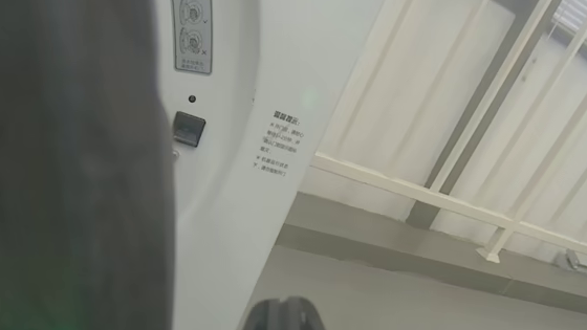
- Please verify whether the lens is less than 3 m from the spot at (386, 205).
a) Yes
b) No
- a) Yes
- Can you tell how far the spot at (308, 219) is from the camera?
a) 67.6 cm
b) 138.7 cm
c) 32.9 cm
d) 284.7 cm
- b) 138.7 cm
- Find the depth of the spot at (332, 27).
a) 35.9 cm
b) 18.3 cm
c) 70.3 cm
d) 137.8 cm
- a) 35.9 cm
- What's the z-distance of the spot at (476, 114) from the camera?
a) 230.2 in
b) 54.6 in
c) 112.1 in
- b) 54.6 in
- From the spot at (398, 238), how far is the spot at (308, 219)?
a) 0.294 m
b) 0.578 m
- a) 0.294 m
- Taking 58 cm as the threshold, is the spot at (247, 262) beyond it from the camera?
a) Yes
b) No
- b) No
